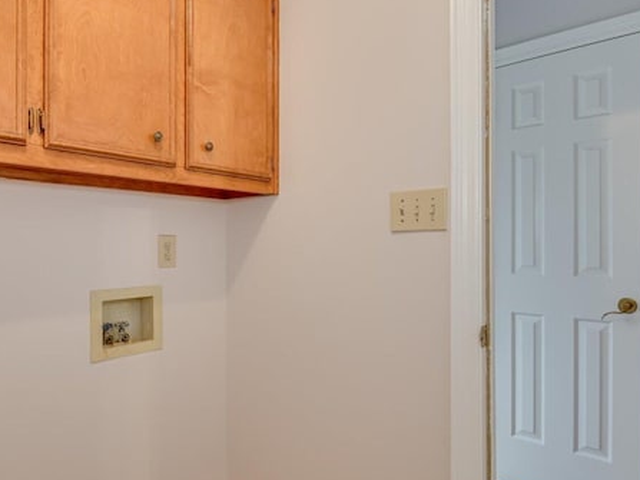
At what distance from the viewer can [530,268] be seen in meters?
2.28

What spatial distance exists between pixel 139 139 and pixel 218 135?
0.99ft

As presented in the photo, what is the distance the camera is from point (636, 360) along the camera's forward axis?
6.64ft

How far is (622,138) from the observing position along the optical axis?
6.65ft

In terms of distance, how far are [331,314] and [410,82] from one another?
2.70 ft

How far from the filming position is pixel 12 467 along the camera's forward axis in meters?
1.21

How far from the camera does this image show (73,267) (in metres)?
1.35

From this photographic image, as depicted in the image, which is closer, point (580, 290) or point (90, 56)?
point (90, 56)

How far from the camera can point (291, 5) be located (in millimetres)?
1646

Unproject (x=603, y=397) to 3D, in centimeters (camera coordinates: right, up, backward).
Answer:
(124, -70, -211)

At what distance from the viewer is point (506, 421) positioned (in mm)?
2353

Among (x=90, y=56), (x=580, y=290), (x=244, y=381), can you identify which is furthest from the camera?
(x=580, y=290)

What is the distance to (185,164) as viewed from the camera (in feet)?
4.46

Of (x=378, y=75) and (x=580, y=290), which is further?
(x=580, y=290)

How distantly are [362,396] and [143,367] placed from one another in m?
0.81

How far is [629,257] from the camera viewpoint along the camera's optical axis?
6.66 feet

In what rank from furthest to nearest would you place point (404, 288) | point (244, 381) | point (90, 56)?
point (244, 381), point (404, 288), point (90, 56)

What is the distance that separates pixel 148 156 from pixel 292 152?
1.93 feet

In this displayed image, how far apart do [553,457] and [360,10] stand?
7.17 feet

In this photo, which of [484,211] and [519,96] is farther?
[519,96]

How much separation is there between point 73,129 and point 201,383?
1148 millimetres

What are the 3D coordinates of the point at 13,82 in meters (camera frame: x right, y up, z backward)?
(-0.75, 0.39, -0.96)

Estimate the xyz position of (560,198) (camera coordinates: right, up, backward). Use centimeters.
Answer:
(112, 20, -218)
